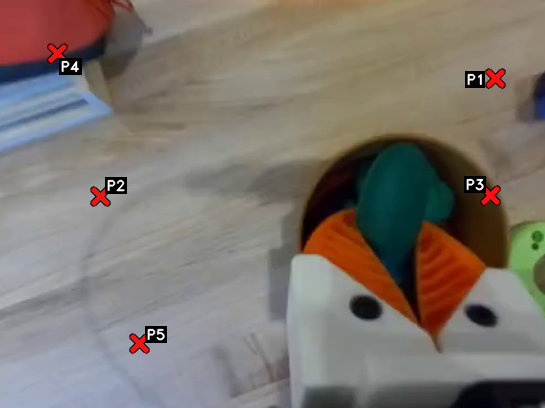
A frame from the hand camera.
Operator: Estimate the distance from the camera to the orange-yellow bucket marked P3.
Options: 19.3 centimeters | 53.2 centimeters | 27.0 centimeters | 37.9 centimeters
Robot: 27.0 centimeters
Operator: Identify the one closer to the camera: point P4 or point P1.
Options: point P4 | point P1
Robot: point P4
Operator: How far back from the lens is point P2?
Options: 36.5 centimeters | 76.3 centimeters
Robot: 36.5 centimeters
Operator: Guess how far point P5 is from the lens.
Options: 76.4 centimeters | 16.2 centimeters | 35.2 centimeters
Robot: 35.2 centimeters
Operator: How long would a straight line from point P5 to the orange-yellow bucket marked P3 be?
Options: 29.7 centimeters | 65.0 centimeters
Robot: 29.7 centimeters
